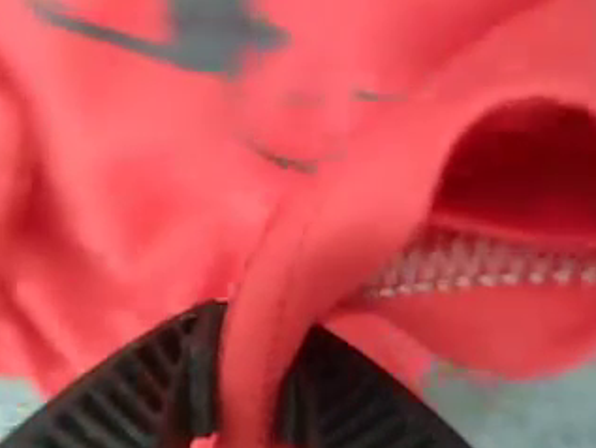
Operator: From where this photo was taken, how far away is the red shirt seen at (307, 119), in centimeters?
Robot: Estimated at 16.5cm.
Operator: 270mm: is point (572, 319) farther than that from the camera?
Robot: no
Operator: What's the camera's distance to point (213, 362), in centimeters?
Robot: Looks like 12.4cm.
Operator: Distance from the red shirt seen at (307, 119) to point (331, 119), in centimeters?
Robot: Close to 0.5cm.
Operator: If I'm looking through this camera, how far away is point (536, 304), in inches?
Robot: About 6.2in.
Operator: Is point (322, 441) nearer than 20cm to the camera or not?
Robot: yes
